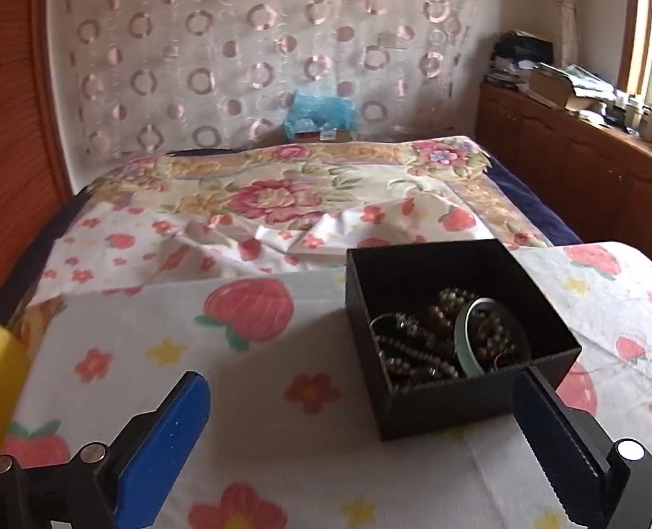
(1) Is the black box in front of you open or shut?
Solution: The black box is open.
(2) Let me know the depth of the surface at 489,7. (in metres) Roughly is fine. Number only.
Solution: 1.67
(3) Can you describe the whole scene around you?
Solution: In front of your gripper, a black box of beads and a silvery ring rests on a white cloth printed with strawberries, flowers and stars. Behind it is what looks like a bed with a floral cover, with a light blue plastic-looking item near the far wall, which is covered in a circle pattern. Brown wooden cabinets with assorted items on top stand along the right side.
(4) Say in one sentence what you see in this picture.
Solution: An open black box holding beaded jewellery and a bangle-like ring sits on a strawberry-print cloth between two gripper fingers, with a bed-like surface behind it.
